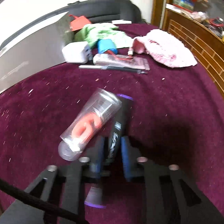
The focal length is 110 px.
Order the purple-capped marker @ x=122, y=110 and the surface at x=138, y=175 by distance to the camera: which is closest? It's the surface at x=138, y=175.
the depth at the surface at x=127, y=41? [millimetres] The depth is 207 millimetres.
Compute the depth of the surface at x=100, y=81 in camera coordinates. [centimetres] I'd estimate 17.3 centimetres.
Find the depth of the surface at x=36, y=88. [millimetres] I'd say 176 millimetres.
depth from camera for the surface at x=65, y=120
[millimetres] The camera is 145 millimetres from the surface at x=65, y=120.
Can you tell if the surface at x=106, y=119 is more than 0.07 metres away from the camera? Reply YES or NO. YES
